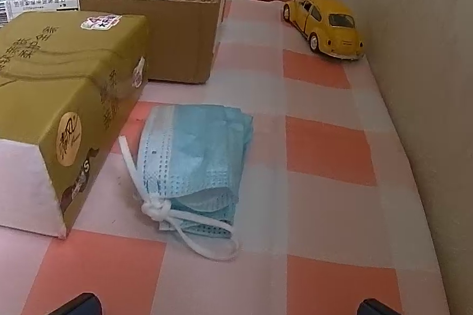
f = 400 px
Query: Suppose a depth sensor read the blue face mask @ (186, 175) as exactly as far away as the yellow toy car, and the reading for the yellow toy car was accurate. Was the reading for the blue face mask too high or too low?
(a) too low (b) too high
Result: b
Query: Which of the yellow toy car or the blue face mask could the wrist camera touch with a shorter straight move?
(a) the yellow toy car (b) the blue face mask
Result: b
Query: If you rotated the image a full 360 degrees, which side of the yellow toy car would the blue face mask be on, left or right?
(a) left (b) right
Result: a
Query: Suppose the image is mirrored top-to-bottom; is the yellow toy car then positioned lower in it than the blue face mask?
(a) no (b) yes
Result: b
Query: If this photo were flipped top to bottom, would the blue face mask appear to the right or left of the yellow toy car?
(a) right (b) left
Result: b
